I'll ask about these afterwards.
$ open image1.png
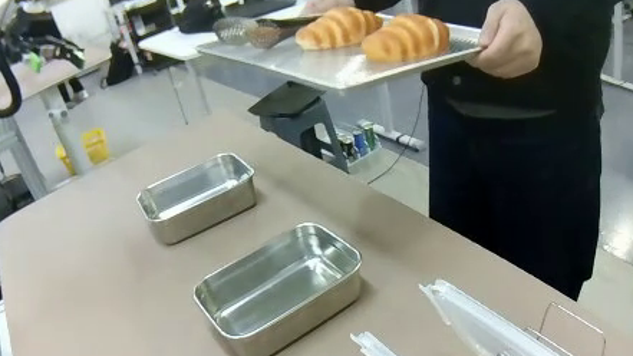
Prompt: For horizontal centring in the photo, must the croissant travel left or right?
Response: Left

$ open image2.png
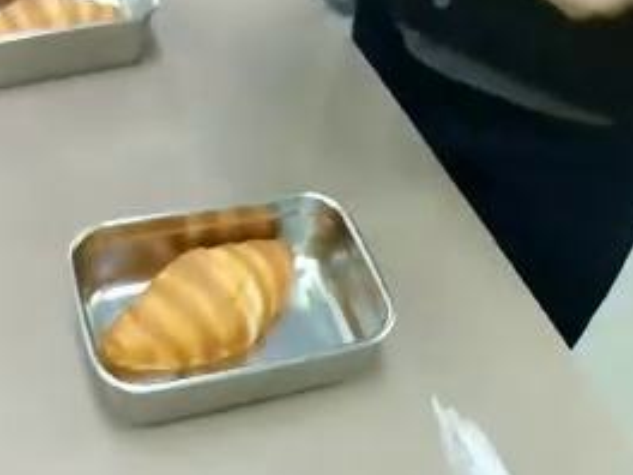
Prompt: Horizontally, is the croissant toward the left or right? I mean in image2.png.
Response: Left

